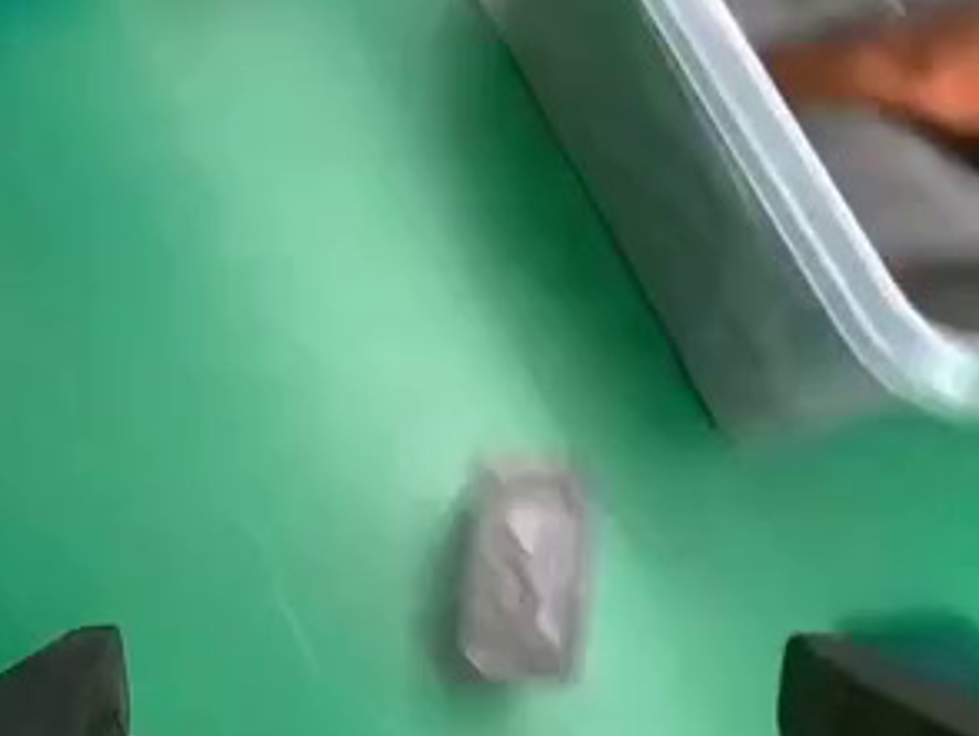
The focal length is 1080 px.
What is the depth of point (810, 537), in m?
0.365
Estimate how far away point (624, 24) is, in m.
0.293
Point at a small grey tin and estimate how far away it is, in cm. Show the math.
Position in the image: (521, 571)
Edge pixels: (522, 461), (522, 684)
Apparent size = 684 − 461 = 223 px
True size ≈ 5.8 cm
Distance from the camera = focal length × true size / apparent size = 1080 × 5.8 / 223 = 28.1 cm
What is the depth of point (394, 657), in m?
0.358
